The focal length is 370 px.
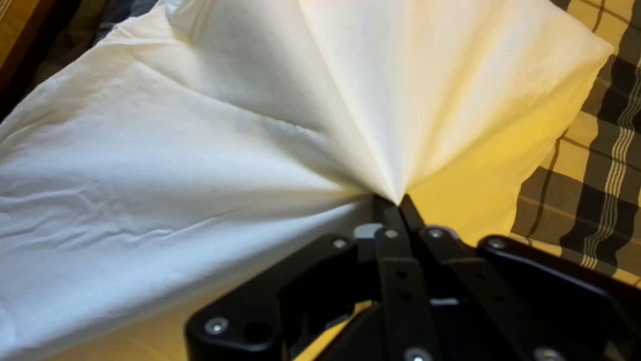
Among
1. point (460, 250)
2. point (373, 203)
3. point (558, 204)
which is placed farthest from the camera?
point (558, 204)

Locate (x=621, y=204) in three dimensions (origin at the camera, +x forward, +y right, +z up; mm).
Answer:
(813, 660, -49)

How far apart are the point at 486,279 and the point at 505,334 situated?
0.023 meters

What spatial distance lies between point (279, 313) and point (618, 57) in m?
1.039

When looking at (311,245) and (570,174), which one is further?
(570,174)

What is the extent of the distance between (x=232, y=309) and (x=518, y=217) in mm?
788

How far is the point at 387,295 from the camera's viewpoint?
3.53 inches

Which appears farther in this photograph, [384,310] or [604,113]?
[604,113]

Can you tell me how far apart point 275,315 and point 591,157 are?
0.929 metres

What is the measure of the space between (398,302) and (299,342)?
3.5cm

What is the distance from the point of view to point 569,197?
78.3 cm

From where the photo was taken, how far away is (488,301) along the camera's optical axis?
3.44 inches

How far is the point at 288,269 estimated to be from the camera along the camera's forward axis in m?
0.106

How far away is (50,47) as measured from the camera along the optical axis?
0.521m

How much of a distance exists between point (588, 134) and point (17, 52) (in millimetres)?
1018

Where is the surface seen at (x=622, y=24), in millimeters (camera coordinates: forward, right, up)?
(822, 668, 351)

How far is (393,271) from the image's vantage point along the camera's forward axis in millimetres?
99

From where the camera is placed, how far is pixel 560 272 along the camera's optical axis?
105mm

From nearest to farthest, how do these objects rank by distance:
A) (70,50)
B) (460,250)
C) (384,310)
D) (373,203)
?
1. (384,310)
2. (460,250)
3. (373,203)
4. (70,50)

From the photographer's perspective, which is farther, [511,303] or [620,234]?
[620,234]

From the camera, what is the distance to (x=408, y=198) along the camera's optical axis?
0.158 metres

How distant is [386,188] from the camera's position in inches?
6.00

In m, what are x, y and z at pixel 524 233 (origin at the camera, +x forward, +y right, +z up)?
(0.759, 0.416, -0.107)
